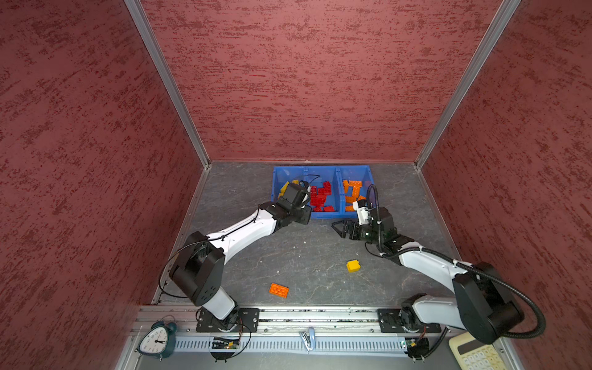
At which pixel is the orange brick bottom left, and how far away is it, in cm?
(281, 291), 81.0 cm
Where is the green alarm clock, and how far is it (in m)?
(162, 334), 0.700 m
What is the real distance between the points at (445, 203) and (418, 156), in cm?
30.1
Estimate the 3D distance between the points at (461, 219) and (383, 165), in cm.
43.7
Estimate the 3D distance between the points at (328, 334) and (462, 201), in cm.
75.8
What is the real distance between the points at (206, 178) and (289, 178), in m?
0.455
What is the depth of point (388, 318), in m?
0.760
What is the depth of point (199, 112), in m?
1.043
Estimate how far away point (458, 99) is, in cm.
95.4
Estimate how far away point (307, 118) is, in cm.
104.6
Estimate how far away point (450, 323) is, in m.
0.538
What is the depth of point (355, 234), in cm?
77.7
